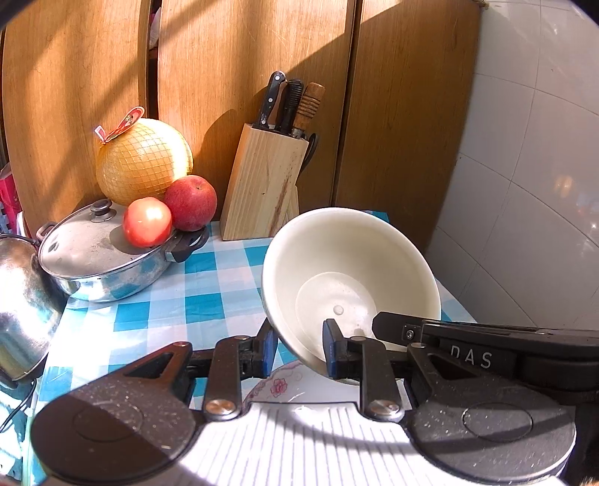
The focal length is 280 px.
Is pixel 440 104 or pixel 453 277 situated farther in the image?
pixel 453 277

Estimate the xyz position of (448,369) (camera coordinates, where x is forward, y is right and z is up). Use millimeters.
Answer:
(80, 50, -37)

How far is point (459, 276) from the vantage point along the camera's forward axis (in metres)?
0.73

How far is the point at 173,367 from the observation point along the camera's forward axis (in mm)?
76

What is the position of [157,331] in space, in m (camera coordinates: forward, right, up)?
(0.330, -0.193, -0.096)

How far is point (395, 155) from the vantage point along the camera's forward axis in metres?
0.61

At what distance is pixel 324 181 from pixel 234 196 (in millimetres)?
221

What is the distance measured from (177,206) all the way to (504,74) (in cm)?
78.2

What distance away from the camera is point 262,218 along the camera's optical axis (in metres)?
0.52

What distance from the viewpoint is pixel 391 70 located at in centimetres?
47.5

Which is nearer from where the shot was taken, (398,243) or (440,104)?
(398,243)

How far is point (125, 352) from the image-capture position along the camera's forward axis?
0.959 ft

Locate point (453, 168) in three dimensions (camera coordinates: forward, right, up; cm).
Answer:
(68.7, 43.4, 26.3)

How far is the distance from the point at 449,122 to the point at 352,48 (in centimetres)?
32.9

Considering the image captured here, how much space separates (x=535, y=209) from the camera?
18.20 inches

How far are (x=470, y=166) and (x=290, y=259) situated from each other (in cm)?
71.4

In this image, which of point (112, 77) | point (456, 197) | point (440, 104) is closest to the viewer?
point (112, 77)

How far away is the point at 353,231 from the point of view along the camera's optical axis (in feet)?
0.61

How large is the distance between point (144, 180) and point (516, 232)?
76.7 centimetres

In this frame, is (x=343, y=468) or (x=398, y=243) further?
(x=398, y=243)

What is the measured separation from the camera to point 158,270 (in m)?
0.38

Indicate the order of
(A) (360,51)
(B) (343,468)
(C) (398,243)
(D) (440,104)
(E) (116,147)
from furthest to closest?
(D) (440,104)
(A) (360,51)
(E) (116,147)
(C) (398,243)
(B) (343,468)

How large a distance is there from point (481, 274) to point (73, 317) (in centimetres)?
90.7
